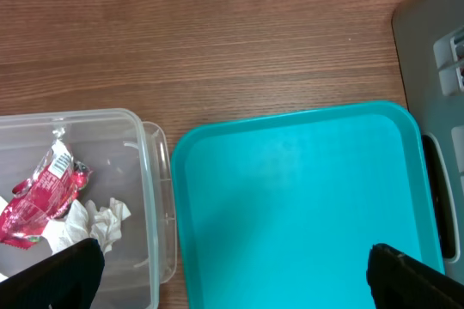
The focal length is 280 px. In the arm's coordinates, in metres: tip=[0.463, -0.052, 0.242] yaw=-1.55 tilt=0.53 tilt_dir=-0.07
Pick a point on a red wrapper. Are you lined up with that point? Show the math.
Red wrapper: at (45, 193)
Going straight down, the gripper lands at: (224, 197)
Gap right in the image ≈ -0.194 m
Gap up in the image ≈ 0.006 m
Image right, in the arm's axes = (cos(yaw), sin(yaw)) = (cos(-1.55), sin(-1.55)) = (0.021, -1.000)
Image up, in the arm's axes = (-sin(yaw), cos(yaw)) = (1.000, 0.021)
Move = gap right × image right + gap up × image up = -0.194 × (0.021, -1.000) + 0.006 × (1.000, 0.021) = (0.002, 0.194) m
New position = tip + move = (0.463, -0.052) + (0.002, 0.194) = (0.465, 0.142) m
Distance to move = √(0.002² + 0.194²) = 0.194 m
Lined up (within 0.02 m)? 0.194 ≥ 0.02, so no
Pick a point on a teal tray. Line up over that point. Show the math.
Teal tray: at (301, 184)
Going straight down, the gripper lands at: (224, 197)
Gap right in the image ≈ 0.093 m
Gap up in the image ≈ 0.017 m
Image right, in the arm's axes = (cos(yaw), sin(yaw)) = (cos(-1.55), sin(-1.55)) = (0.021, -1.000)
Image up, in the arm's axes = (-sin(yaw), cos(yaw)) = (1.000, 0.021)
Move = gap right × image right + gap up × image up = 0.093 × (0.021, -1.000) + 0.017 × (1.000, 0.021) = (0.019, -0.093) m
New position = tip + move = (0.463, -0.052) + (0.019, -0.093) = (0.482, -0.145) m
Distance to move = √(0.019² + (-0.093)²) = 0.095 m
Lined up already (within 0.02 m)? 0.095 ≥ 0.02, so no
